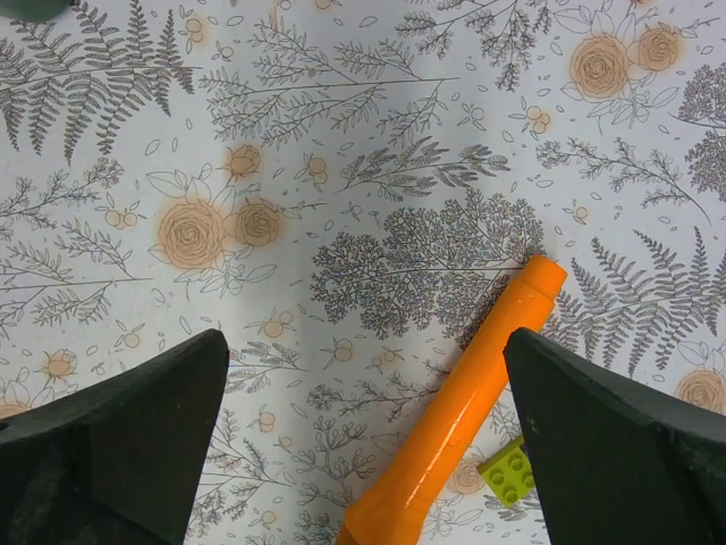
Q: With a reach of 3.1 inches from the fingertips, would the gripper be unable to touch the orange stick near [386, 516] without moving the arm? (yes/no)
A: Yes
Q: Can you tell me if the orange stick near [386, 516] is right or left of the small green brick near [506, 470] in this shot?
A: Left
